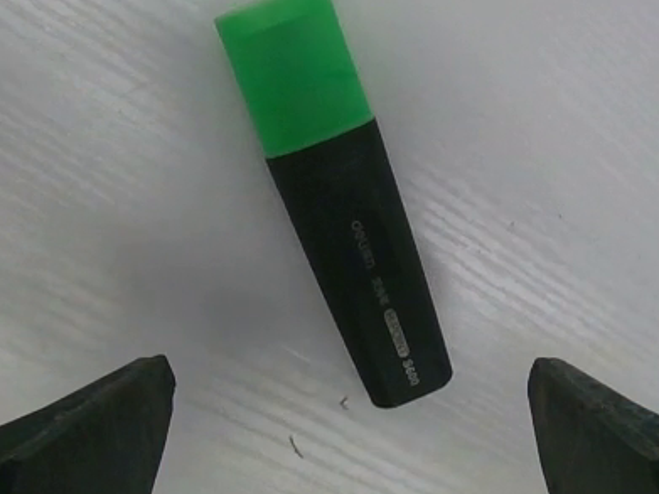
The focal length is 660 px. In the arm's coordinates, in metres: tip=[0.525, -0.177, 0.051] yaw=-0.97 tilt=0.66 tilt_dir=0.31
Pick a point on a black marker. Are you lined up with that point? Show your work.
Black marker: pixel (290, 58)
Where the gripper would land if lowered straight down: (329, 331)
Offset right in the image ≈ -0.009 m
Offset up in the image ≈ 0.068 m
Image right, in the arm's axes = (cos(yaw), sin(yaw)) = (cos(-0.97), sin(-0.97)) = (0.565, -0.825)
Image up, in the arm's axes = (-sin(yaw), cos(yaw)) = (0.825, 0.565)
Move = offset right × image right + offset up × image up = -0.009 × (0.565, -0.825) + 0.068 × (0.825, 0.565) = (0.051, 0.046) m
New position = tip + move = (0.525, -0.177) + (0.051, 0.046) = (0.576, -0.131) m
Distance to move = √(0.051² + 0.046²) = 0.069 m
Lined up (within 0.02 m)? 0.069 ≥ 0.02, so no
